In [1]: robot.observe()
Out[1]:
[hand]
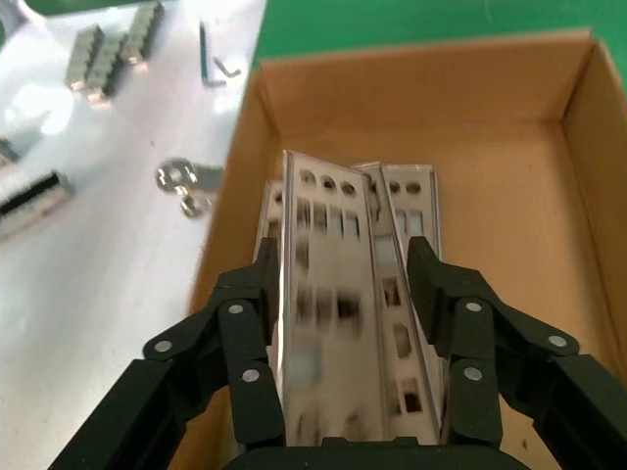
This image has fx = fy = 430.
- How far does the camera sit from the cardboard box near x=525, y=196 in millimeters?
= 227
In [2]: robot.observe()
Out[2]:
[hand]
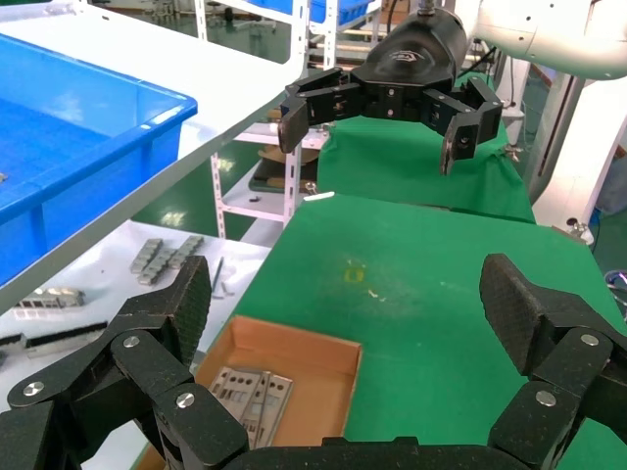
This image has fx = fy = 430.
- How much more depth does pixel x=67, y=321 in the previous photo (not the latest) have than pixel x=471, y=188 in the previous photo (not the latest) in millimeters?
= 141
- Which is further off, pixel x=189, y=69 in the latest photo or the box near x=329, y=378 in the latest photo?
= pixel x=189, y=69 in the latest photo
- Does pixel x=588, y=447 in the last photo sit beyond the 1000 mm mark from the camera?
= no
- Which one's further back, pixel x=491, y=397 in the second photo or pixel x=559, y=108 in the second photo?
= pixel x=559, y=108 in the second photo
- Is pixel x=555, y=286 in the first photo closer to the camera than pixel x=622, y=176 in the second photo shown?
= yes
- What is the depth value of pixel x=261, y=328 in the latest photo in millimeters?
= 573
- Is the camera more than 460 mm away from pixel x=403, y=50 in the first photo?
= no
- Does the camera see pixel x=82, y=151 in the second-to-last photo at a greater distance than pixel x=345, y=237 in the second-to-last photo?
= yes
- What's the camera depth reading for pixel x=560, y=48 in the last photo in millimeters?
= 515
